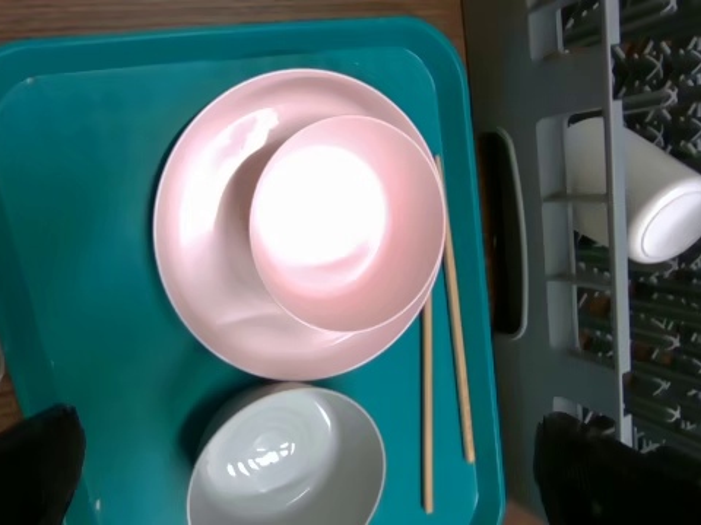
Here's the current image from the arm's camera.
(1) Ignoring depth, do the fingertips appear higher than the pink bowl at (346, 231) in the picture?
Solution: no
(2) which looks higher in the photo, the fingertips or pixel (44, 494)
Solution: the fingertips
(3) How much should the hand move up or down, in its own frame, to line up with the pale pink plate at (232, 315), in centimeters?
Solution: 8.0 down
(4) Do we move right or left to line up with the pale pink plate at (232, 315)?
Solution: left
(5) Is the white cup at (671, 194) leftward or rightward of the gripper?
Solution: right
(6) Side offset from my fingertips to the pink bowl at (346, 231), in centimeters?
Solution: 2.3 right
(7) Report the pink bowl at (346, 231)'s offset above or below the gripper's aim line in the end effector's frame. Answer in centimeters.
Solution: 4.3 down
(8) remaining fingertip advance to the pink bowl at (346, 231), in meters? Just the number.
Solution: 0.212
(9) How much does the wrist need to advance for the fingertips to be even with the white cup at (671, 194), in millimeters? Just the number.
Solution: 189
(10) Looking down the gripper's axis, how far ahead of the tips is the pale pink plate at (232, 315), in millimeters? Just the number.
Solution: 170
